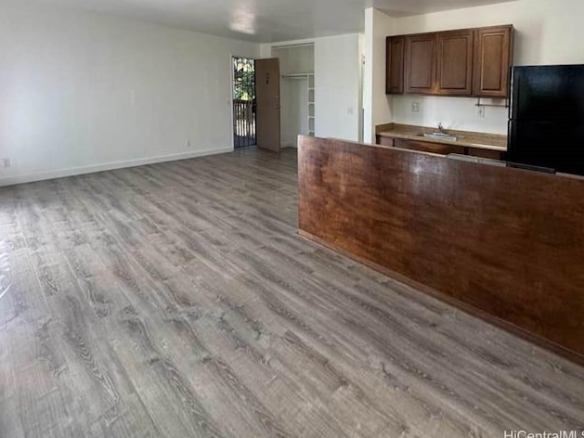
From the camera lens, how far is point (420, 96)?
596 centimetres

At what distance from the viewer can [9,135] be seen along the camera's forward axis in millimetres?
6356

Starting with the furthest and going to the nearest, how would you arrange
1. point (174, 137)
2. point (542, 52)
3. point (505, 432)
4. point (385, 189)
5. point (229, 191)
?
point (174, 137), point (229, 191), point (542, 52), point (385, 189), point (505, 432)

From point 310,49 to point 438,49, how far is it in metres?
5.19

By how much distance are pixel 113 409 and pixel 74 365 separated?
1.61 ft

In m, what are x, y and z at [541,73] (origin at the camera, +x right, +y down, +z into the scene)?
(2.40, -1.40, 4.16)

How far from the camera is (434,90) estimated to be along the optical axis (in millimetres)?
5486

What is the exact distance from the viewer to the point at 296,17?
21.1 feet

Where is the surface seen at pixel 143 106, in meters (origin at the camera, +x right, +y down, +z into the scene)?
(-2.69, -2.04, 7.83)

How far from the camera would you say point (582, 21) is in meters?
4.45

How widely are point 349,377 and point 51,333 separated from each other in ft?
5.88

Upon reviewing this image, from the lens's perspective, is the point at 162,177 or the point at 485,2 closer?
the point at 485,2

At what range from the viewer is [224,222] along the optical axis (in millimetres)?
4739

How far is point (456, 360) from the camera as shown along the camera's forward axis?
2327 mm

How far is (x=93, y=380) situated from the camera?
2183 millimetres

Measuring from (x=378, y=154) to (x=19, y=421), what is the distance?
265cm

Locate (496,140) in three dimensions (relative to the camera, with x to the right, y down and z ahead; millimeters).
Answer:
(2473, -950, 5239)

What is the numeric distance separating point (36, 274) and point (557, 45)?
554 cm

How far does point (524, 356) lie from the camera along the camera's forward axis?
234 cm

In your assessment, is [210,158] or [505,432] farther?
[210,158]

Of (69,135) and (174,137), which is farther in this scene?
(174,137)

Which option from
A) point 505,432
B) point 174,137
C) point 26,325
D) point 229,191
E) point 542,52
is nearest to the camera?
point 505,432

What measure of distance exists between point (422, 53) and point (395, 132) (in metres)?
1.10
